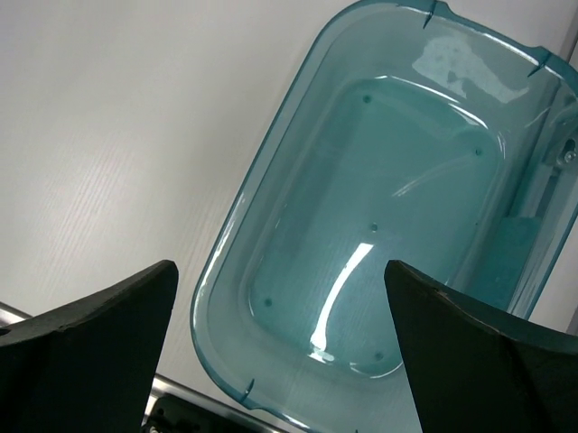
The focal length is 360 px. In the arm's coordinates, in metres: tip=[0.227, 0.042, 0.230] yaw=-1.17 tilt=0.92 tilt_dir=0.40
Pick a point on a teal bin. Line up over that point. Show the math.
Teal bin: at (418, 146)
Where the gripper would land: (282, 248)
Gap right in the image ~ 0.141 m
Gap up in the image ~ 0.107 m
Image right, in the arm's axes = (cos(yaw), sin(yaw)) = (cos(-1.17), sin(-1.17)) = (0.390, -0.921)
Image up, in the arm's axes = (-sin(yaw), cos(yaw)) = (0.921, 0.390)
Move = gap right * image right + gap up * image up = 0.141 * (0.390, -0.921) + 0.107 * (0.921, 0.390) = (0.154, -0.088) m
New position = tip + move = (0.227, 0.042) + (0.154, -0.088) = (0.381, -0.046) m
Distance to move = sqrt(0.154**2 + (-0.088)**2) = 0.177 m
Already lined up (within 0.02 m)? 0.177 >= 0.02, so no
